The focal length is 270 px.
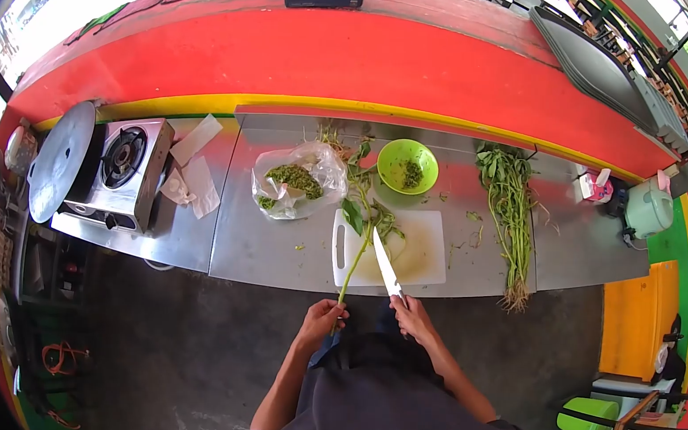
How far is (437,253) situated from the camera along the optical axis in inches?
28.43

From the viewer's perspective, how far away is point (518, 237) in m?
0.738

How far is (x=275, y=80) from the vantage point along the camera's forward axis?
0.681 meters

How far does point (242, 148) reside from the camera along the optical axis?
817 mm

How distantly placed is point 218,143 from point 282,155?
35.8 centimetres

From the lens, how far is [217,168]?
78.5 cm

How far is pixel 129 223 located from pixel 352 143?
0.764 m

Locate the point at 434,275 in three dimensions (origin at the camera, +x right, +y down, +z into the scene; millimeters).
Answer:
(248, 168, 707)

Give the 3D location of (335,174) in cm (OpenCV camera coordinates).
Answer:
(-2.3, -10.4, 69.2)

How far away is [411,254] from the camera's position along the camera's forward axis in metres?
0.723

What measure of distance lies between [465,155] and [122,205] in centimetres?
113.4

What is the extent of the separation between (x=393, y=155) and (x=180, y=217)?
0.689 meters

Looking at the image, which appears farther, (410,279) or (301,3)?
(410,279)

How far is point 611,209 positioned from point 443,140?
905 millimetres

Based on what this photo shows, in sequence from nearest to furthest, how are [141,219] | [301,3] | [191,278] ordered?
[301,3] → [141,219] → [191,278]

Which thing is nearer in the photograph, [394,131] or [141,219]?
[141,219]

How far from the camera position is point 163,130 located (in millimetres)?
721

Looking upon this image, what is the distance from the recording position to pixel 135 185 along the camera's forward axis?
643mm

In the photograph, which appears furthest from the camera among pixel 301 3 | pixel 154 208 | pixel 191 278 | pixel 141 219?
pixel 191 278

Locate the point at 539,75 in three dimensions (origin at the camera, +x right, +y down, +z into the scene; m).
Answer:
(0.486, -0.356, 0.485)

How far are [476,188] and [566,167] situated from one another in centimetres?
55.3

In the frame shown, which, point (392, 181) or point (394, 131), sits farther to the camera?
point (394, 131)

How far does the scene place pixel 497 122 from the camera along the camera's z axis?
721 mm
